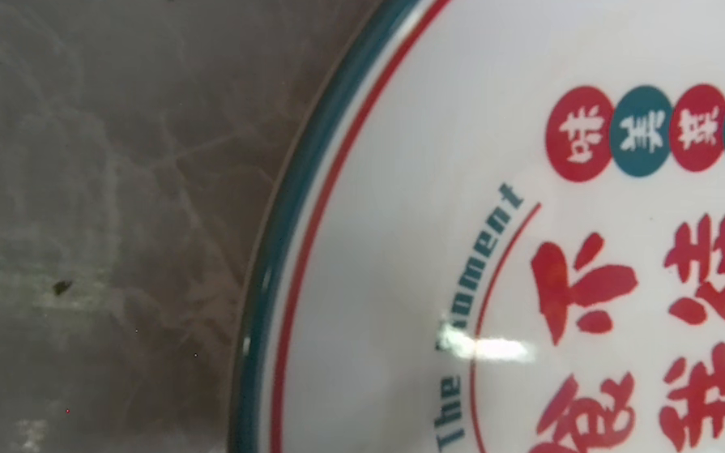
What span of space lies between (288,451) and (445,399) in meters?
0.035

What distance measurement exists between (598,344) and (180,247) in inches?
3.72

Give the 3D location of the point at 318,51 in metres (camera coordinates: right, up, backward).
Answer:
(-0.008, 0.033, -0.111)

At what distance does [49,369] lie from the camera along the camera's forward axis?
110mm

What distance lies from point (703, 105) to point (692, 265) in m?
0.036

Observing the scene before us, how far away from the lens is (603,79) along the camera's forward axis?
4.35 inches

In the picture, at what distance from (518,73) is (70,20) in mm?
82

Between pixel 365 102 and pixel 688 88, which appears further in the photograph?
pixel 688 88

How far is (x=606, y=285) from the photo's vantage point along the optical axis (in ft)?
0.398

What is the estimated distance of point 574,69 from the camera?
108mm

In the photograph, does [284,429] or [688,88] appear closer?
[284,429]

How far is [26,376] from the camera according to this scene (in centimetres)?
10.9

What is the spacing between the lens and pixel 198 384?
11.7cm

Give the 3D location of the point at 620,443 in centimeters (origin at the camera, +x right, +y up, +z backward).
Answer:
(6.3, -5.0, -12.9)

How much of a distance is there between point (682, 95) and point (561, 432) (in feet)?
0.253

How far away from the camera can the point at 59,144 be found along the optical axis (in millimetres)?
104

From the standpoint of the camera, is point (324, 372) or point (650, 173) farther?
point (650, 173)

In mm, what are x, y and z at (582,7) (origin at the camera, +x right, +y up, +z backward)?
(44, 40, -104)

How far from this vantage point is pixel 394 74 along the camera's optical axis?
0.093 metres

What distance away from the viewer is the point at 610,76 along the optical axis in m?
0.110
